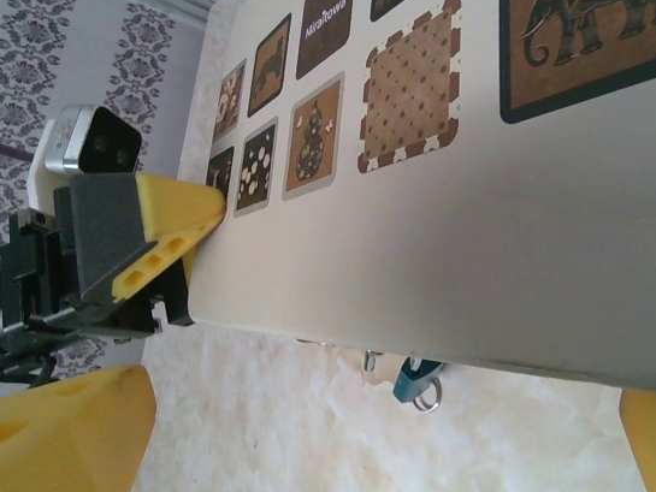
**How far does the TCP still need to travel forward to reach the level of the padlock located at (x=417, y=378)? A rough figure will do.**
8cm.

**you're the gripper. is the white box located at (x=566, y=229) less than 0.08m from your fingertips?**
Yes.

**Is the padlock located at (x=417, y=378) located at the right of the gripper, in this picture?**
Yes.

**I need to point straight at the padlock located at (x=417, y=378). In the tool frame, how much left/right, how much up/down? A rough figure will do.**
1cm to the right, 8cm down.

